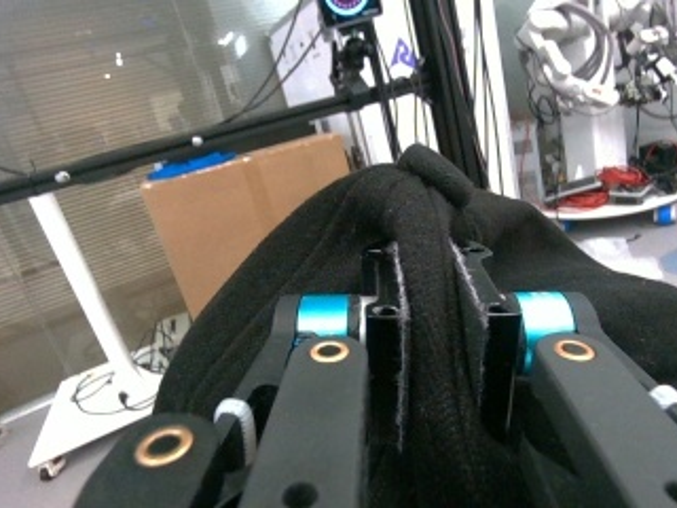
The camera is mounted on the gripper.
1. Estimate the distance from the camera to the spot at pixel 3,434.
6.6 feet
2. So which is further, the spot at pixel 388,75 or the spot at pixel 34,263?
the spot at pixel 34,263
3. What depth would a depth sensor at the camera report for the spot at pixel 22,68?
6.5 feet
4. Where along the depth axis is the spot at pixel 115,293, counting from the camera?
7.4 feet
5. Which one is less deep in the scene, the spot at pixel 106,233 or the spot at pixel 257,200?
the spot at pixel 257,200
